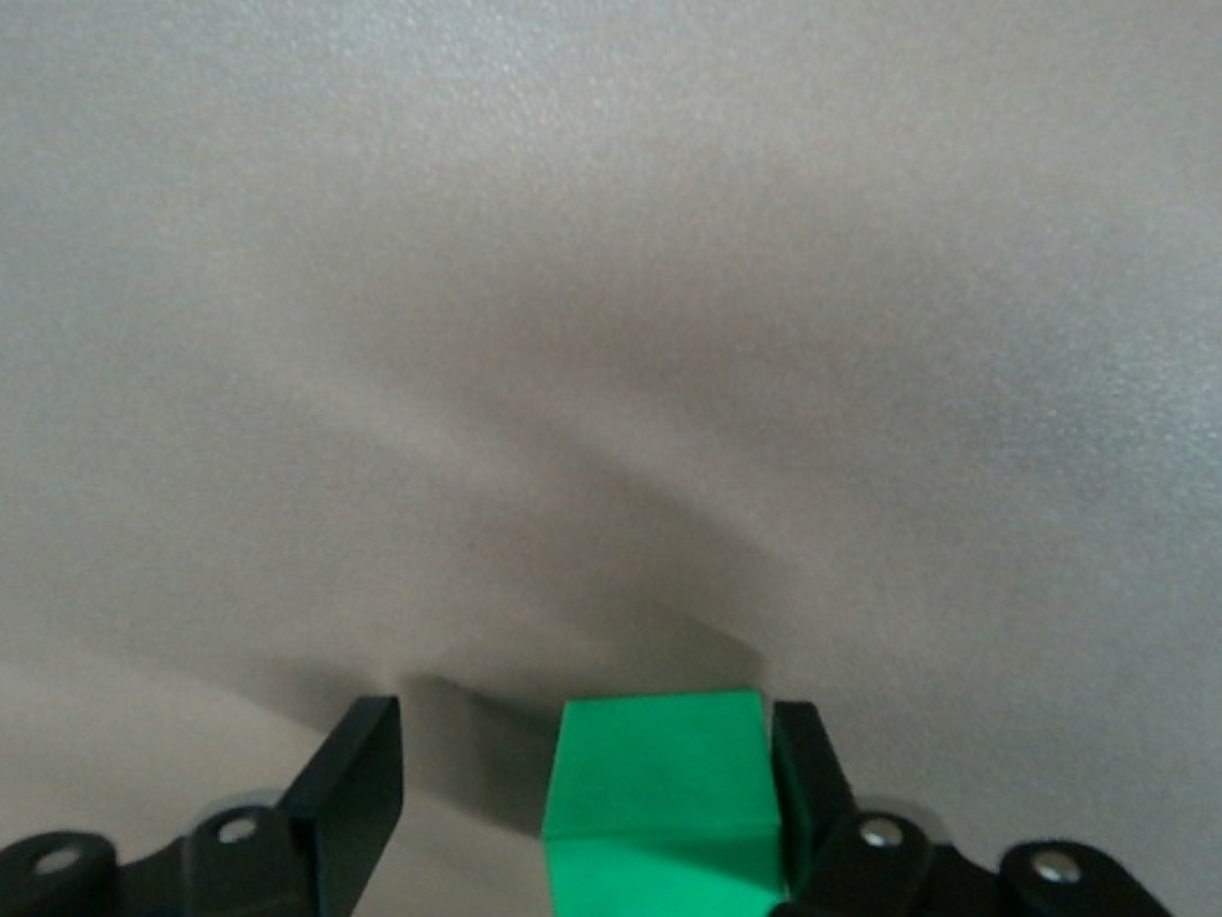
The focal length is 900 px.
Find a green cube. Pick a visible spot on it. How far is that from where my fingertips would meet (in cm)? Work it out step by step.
Where the fingertips would meet: pixel (584, 777), depth ~ 16.4 cm
Green cube: pixel (663, 827), depth ~ 12.2 cm
Ahead = object depth - fingertip depth = 12.2 - 16.4 = -4.2 cm
Right of the fingertips ~ 1.3 cm
Down from the fingertips ~ -0.9 cm
Total distance = sqrt(ahead**2 + right**2 + down**2) = sqrt((-4.2)**2 + 1.3**2 + (-0.9)**2) = 4.5 cm
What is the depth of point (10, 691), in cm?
16.7
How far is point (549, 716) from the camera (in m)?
0.16
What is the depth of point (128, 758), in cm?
17.0
